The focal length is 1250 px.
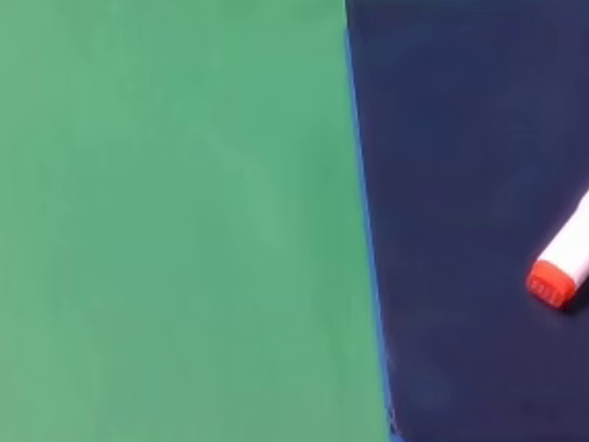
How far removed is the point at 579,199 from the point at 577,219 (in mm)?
14

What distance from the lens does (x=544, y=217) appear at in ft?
1.266

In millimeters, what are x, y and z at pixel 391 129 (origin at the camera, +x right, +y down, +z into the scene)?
(31, -29, 400)

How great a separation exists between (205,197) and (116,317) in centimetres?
4.9

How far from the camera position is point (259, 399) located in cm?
37.1

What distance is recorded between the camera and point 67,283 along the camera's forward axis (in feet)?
1.270

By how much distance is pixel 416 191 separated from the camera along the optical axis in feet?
1.280

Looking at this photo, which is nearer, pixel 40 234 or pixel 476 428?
pixel 476 428

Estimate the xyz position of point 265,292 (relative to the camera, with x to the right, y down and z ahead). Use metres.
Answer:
(-0.009, 0.022, 0.386)

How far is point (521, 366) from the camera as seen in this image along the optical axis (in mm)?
365

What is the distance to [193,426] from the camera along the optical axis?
0.367 m

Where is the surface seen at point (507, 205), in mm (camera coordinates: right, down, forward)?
(65, -5, 388)

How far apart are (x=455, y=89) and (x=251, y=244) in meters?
0.084

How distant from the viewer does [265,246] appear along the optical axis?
394 millimetres

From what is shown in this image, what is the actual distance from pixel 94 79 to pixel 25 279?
0.076m

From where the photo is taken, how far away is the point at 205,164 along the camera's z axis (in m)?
0.407

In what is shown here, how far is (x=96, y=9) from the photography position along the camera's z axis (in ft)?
1.432

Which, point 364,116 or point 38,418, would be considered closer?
point 38,418

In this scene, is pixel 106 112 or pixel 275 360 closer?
pixel 275 360

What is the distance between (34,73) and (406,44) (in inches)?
4.99

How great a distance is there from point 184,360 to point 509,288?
99mm
